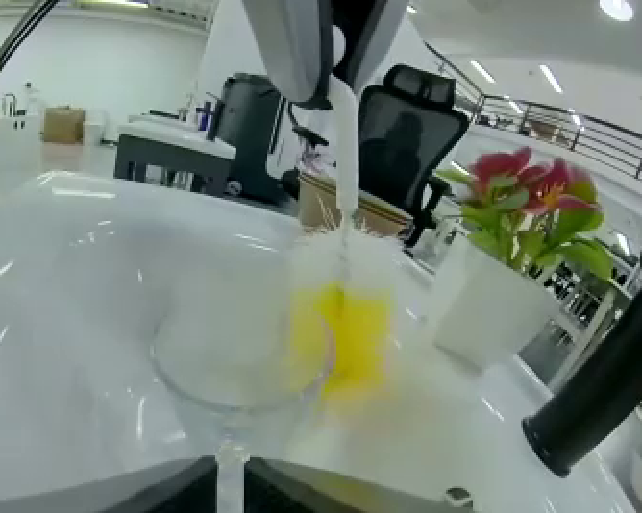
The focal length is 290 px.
Prompt: Distance from pixel 25,289 to pixel 427,102 (centimeters)? Tell me briefly.
Response: Around 167.0 cm.

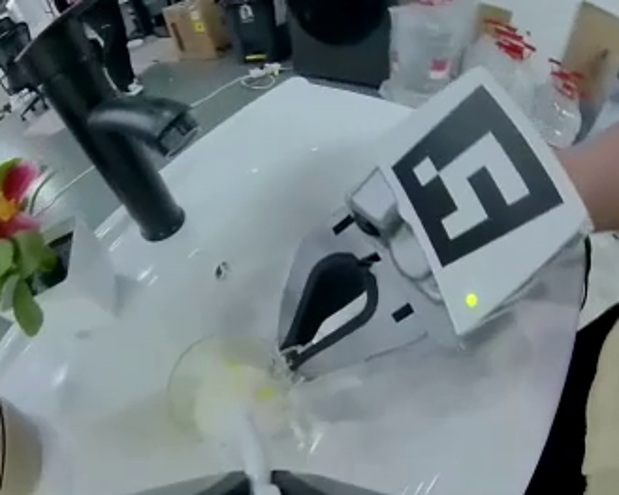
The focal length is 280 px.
Prompt: Distance from pixel 258,110 to pixel 119,341 (centimeters)? Tell me briefly.
Response: Around 31.8 cm.

